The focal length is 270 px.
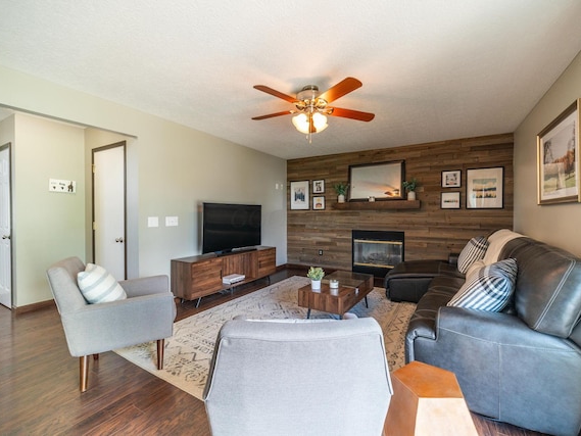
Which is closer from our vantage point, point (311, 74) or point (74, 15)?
point (74, 15)

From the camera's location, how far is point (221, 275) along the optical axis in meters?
3.91

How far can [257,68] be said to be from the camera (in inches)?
90.5

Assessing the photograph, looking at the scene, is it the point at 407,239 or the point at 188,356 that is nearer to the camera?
the point at 188,356

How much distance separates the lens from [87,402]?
1783 millimetres

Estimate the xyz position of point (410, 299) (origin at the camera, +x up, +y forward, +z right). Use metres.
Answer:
(-1.07, 3.49, 1.59)

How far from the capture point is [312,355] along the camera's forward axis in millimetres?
832

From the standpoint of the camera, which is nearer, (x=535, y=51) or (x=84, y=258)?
(x=535, y=51)

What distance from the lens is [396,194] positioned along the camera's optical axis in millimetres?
5046

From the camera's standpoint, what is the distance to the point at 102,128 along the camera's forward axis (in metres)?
3.02

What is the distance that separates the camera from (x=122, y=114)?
10.4 ft

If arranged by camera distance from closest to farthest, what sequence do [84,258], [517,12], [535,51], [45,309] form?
[517,12], [535,51], [45,309], [84,258]

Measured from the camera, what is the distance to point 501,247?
2.68 metres

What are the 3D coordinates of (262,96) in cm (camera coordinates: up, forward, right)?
(129, 285, -29)

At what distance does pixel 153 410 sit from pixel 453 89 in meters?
3.65

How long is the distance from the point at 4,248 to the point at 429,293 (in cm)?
524

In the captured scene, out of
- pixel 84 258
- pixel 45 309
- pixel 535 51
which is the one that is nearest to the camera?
pixel 535 51

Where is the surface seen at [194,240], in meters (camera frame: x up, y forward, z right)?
(-0.34, 4.16, -1.46)

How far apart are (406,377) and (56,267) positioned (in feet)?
7.32

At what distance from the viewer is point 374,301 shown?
3589mm

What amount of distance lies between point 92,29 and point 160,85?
2.61ft

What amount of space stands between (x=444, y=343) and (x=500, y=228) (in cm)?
367

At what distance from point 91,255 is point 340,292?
3.79 m
